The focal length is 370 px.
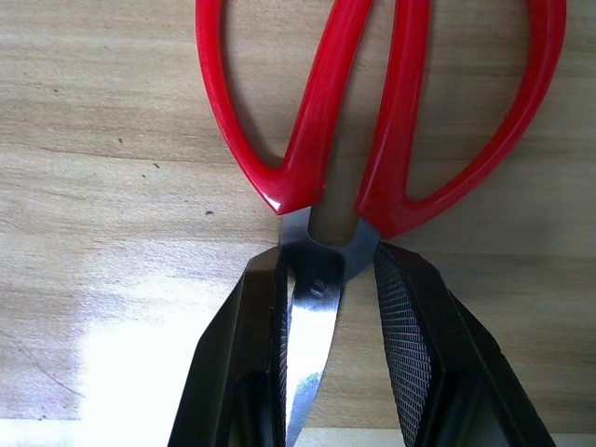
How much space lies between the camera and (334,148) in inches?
3.91

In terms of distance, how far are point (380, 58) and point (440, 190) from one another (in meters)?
0.039

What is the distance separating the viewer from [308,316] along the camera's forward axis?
111 mm

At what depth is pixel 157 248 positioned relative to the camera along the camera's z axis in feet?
0.357

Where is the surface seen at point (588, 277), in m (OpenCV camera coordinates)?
(0.087, 0.016, 0.108)

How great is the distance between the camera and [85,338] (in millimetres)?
114

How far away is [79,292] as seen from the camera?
0.111 meters

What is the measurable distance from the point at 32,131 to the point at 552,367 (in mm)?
171

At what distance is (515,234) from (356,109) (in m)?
0.058

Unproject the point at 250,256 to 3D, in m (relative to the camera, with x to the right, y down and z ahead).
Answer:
(-0.013, 0.009, 0.106)

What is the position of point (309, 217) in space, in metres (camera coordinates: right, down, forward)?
(0.004, -0.002, 0.106)

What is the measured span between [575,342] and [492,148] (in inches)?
2.68

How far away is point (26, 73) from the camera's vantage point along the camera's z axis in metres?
0.100

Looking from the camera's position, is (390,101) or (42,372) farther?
(42,372)

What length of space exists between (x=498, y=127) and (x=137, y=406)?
0.138 meters

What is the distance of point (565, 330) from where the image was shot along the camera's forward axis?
4.37 inches

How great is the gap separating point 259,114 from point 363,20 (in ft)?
0.116

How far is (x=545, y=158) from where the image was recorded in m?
0.102

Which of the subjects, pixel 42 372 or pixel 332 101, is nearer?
pixel 332 101

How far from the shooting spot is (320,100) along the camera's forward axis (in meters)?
0.092
